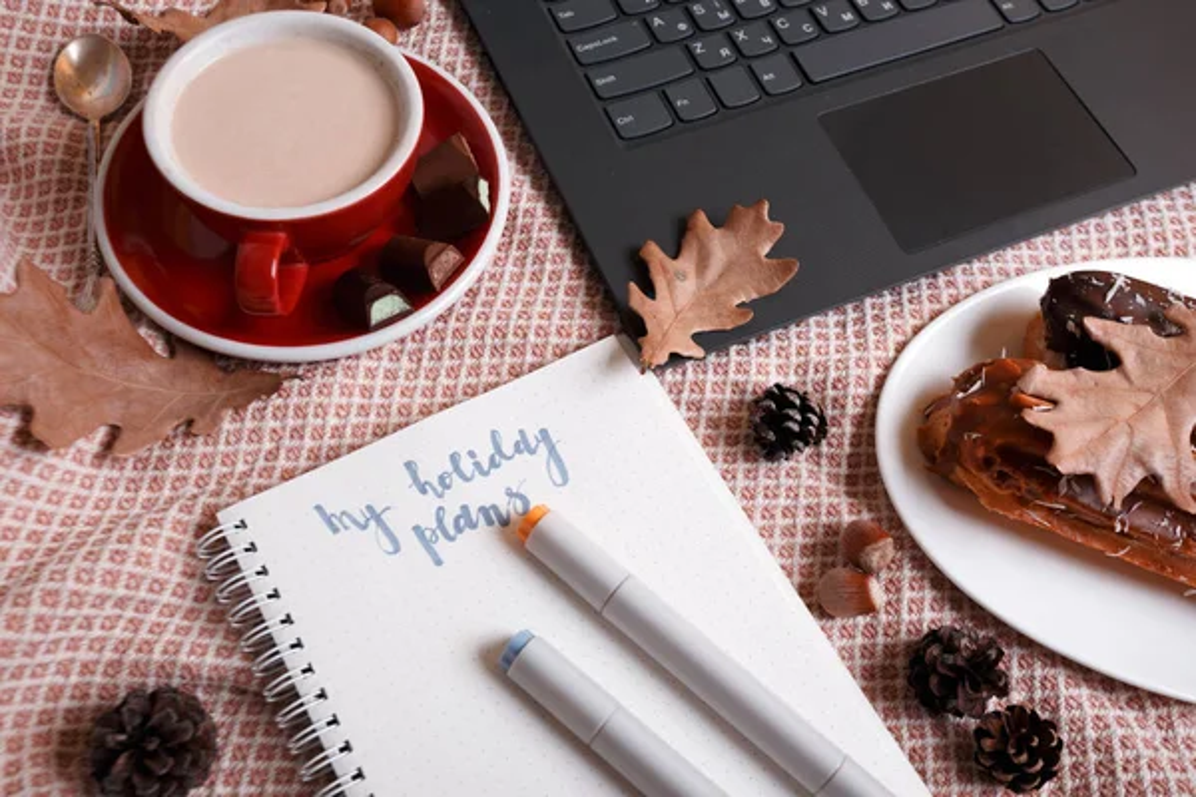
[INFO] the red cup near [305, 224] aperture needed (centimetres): 11.0
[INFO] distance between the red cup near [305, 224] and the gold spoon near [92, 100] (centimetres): 13.0
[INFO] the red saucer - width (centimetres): 15.3
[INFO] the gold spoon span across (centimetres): 2.6
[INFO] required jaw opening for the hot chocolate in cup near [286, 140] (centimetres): 10.0
